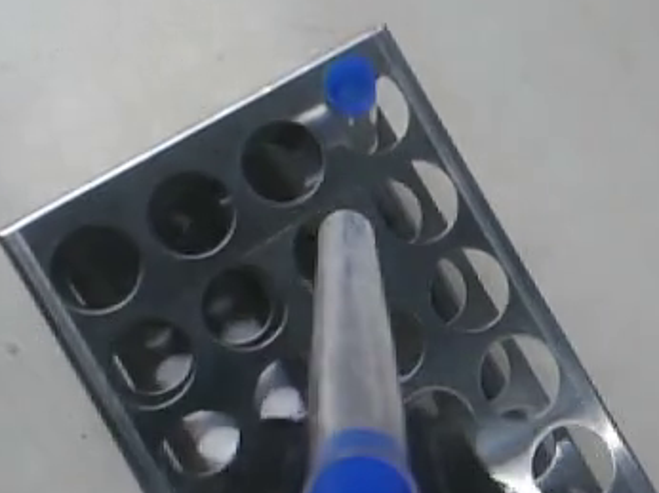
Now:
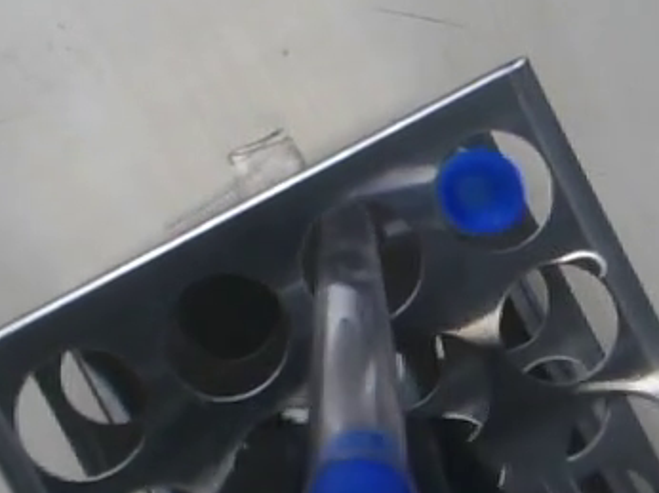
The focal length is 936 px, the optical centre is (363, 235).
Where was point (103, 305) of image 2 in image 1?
[107, 194]
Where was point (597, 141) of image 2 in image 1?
[458, 118]
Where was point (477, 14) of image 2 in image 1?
[362, 27]
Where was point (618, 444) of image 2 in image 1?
[464, 282]
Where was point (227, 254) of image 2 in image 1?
[191, 158]
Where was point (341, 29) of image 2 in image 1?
[261, 40]
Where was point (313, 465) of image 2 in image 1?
on the gripper
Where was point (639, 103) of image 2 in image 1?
[487, 89]
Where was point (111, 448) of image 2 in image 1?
[116, 293]
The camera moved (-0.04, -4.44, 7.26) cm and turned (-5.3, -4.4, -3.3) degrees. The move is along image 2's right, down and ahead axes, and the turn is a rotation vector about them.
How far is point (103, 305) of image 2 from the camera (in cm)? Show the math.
Match in image 1: (107, 194)
Lens distortion: small
With the camera's turn undone = (107, 194) rotated by (5.3, 4.4, 3.3) degrees = (186, 96)
Disparity in y = 96 - 305 = -209 px
Pixels from centre = 96 - 235 = -139 px
Depth = (focal length · move down - pixels from centre · move ahead) / disparity = (936 · (-4.44) - (-139) · 7.26) / (-209) = (-4155.84 - (-1009.14)) / (-209) = -3146.7 / (-209) = 15.1 cm
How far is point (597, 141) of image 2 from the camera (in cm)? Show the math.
Match in image 1: (458, 118)
Lens distortion: small
With the camera's turn undone = (458, 118) rotated by (5.3, 4.4, 3.3) degrees = (543, 35)
Disparity in y = 35 - 141 = -106 px
Pixels from centre = 35 - 235 = -200 px
Depth = (focal length · move down - pixels from centre · move ahead) / disparity = (936 · (-4.44) - (-200) · 7.26) / (-106) = (-4155.84 - (-1452)) / (-106) = -2703.84 / (-106) = 25.5 cm
